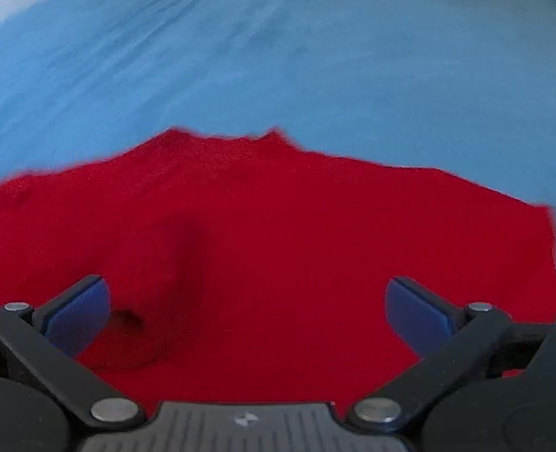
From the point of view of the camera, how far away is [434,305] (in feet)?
0.339

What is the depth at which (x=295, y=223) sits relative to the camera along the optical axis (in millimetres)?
266

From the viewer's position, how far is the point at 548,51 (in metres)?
0.449

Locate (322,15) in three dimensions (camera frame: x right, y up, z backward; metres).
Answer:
(0.067, 0.296, -0.581)

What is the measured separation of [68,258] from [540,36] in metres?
0.606

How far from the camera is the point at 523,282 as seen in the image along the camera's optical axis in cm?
21.5

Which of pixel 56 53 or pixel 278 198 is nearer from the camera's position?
pixel 278 198

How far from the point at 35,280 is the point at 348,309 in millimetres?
181

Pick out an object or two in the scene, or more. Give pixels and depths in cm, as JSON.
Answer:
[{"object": "blue sheet", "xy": [329, 57], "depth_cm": 46.2}]

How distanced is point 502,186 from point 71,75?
18.89 inches

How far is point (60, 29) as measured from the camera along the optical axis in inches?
25.15

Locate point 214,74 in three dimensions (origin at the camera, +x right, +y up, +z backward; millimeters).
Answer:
(-66, 160, -447)

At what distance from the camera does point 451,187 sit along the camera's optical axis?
279 millimetres

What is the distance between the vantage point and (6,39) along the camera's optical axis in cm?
62.1

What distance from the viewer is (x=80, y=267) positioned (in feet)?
0.798

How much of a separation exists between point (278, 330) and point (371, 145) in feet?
0.581

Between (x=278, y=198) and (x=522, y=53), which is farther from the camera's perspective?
(x=522, y=53)

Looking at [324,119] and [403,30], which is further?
[403,30]
